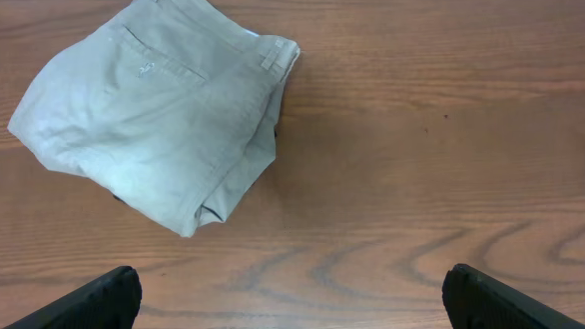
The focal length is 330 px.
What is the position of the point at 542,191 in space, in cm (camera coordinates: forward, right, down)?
(43.7, 34.1, 3.7)

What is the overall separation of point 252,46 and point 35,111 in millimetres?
252

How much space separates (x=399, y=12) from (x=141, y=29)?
39.2cm

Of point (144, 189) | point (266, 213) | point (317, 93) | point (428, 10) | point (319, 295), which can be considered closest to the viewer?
point (144, 189)

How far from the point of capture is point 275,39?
39.5 cm

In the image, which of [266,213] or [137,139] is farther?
[266,213]

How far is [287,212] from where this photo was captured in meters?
0.437

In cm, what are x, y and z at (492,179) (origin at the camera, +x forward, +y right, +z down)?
(44.3, 27.6, 2.1)

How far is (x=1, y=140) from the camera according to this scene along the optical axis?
0.475 metres

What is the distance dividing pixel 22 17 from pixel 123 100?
36.9cm

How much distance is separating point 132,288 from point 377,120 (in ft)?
1.406

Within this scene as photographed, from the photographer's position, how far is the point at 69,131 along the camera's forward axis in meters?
0.350

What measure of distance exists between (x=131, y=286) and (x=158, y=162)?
0.255 meters

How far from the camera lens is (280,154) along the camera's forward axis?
461 mm

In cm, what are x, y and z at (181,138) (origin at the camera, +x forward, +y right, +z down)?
(33.5, -11.5, -2.7)

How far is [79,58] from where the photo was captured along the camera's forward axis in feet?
1.190

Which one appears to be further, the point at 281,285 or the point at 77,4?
the point at 77,4

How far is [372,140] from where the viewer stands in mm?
464

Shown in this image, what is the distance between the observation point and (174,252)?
16.70 inches

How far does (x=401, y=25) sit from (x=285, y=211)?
1.152ft

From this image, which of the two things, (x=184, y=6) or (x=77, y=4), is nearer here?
(x=184, y=6)

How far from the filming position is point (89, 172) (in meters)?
0.326

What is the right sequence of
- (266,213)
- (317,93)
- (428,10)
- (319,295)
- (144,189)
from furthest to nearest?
(428,10)
(317,93)
(266,213)
(319,295)
(144,189)
